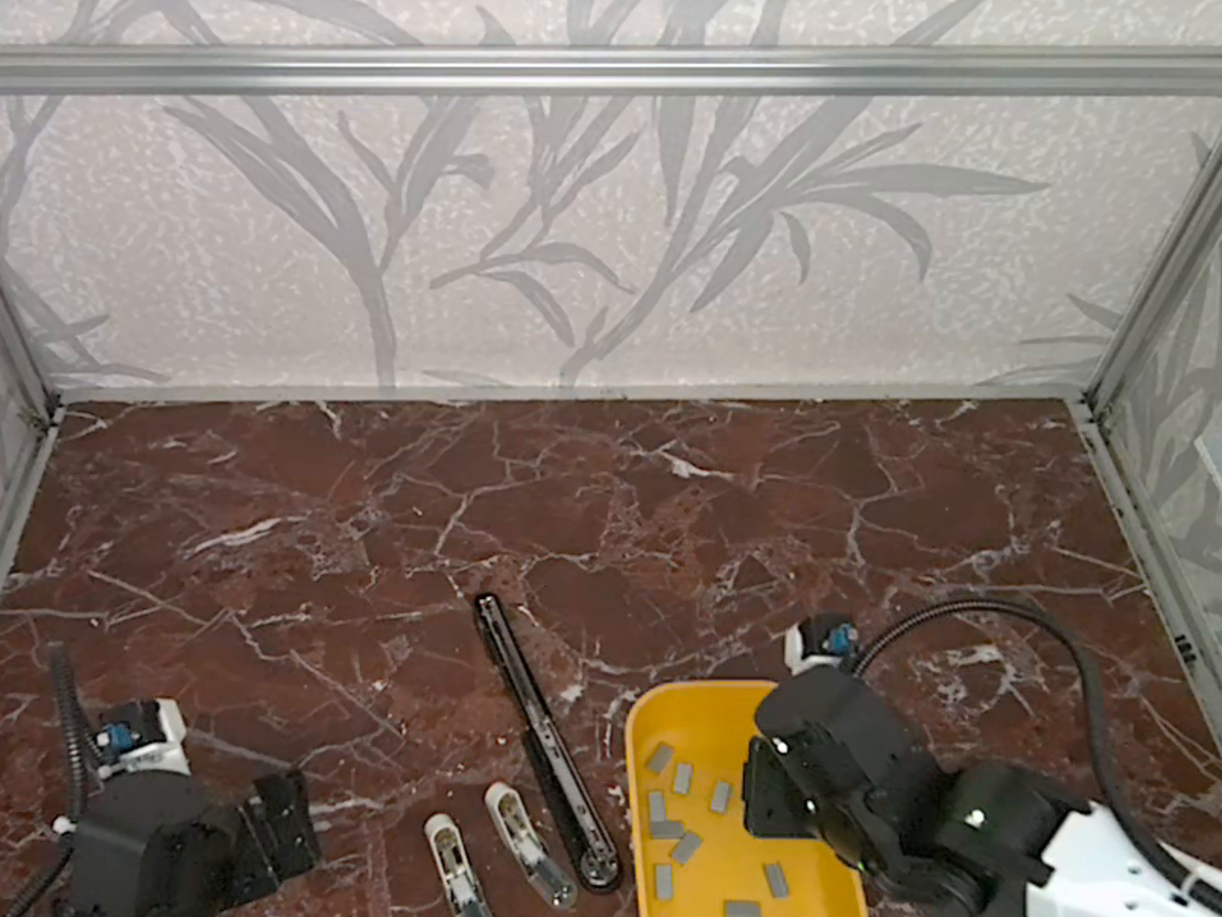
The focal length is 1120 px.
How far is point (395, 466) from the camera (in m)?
1.180
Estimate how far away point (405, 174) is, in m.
1.071
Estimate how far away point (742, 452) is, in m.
1.191
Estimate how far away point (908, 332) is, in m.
1.229
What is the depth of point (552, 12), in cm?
95.3
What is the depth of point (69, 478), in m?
1.168
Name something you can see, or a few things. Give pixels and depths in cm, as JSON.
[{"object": "black stapler", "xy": [563, 786], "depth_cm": 91.7}, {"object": "aluminium frame crossbar", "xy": [1131, 70], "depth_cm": 97.0}]
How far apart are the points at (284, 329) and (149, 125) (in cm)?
26.5
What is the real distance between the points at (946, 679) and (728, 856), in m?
0.276
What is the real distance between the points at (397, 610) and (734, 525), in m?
0.351
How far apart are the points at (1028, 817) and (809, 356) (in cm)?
75.8
